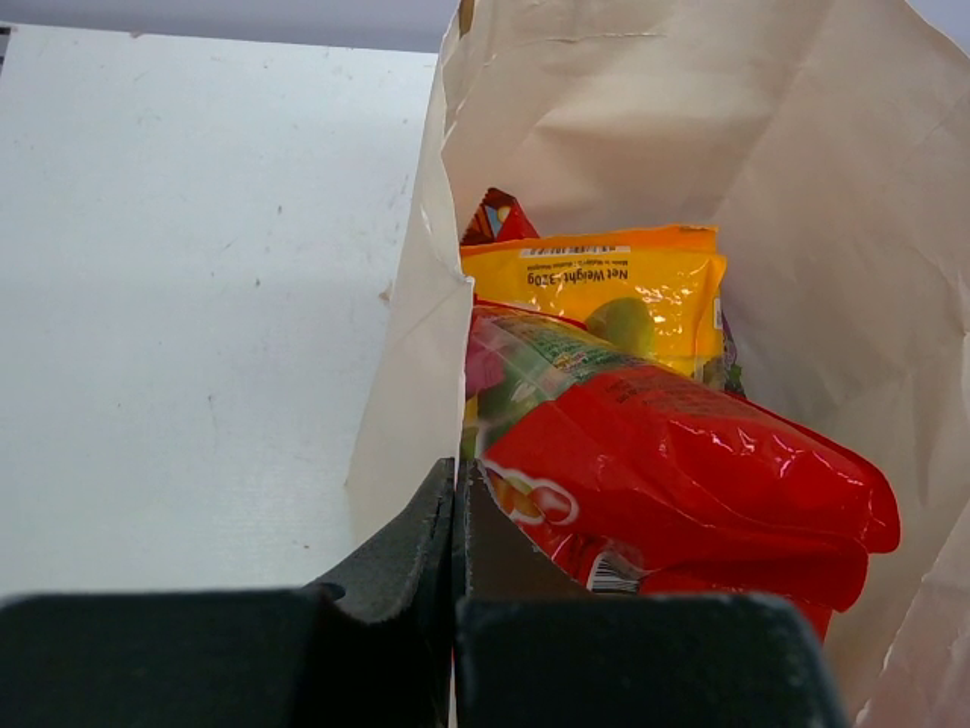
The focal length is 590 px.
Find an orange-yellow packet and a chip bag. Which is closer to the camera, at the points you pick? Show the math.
Orange-yellow packet: at (641, 287), depth ~ 23.8 cm
Chip bag: at (652, 481), depth ~ 13.3 cm
Depths: 13.3 < 23.8
Closer to the camera: chip bag
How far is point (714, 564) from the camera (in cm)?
14.3
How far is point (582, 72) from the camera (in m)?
0.250
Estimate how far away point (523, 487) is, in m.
0.146
